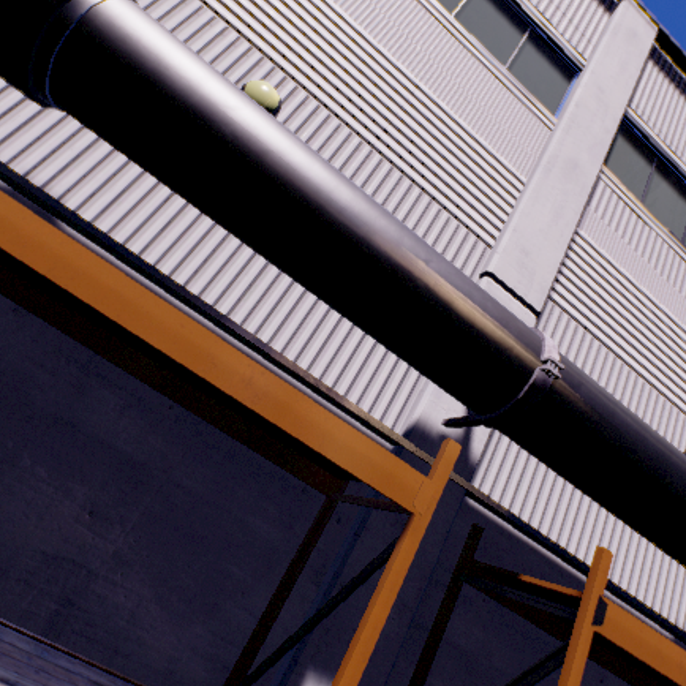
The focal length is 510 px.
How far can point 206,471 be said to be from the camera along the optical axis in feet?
16.3

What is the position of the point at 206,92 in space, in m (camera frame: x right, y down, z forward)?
(-1.03, -1.94, 3.96)

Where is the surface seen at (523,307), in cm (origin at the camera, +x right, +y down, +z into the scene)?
(244, -48, 652)

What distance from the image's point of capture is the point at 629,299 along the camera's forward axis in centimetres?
760

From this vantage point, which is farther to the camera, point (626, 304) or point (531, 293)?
point (626, 304)

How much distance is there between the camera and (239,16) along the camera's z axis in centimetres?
605

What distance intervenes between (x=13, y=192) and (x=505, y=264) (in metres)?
5.39

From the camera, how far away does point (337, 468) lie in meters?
4.76

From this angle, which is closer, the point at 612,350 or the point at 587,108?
the point at 612,350

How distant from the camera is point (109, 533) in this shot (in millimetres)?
4619

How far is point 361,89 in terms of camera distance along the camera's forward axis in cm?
650

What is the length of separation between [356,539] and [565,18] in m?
9.33

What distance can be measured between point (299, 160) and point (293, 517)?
337 centimetres

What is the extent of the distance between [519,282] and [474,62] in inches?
142

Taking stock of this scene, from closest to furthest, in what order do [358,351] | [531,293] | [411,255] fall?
1. [411,255]
2. [358,351]
3. [531,293]

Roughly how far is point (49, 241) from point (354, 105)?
14.9 feet

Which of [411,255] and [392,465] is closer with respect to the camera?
[392,465]

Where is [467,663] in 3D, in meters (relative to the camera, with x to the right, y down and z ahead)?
(1.37, 3.43, 5.49)

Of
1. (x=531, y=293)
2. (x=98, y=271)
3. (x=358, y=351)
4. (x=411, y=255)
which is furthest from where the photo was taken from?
(x=531, y=293)

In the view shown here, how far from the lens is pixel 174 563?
474 centimetres

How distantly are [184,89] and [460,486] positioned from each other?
4670 mm

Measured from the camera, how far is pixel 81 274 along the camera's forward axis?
310cm

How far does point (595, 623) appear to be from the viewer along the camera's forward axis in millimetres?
3876
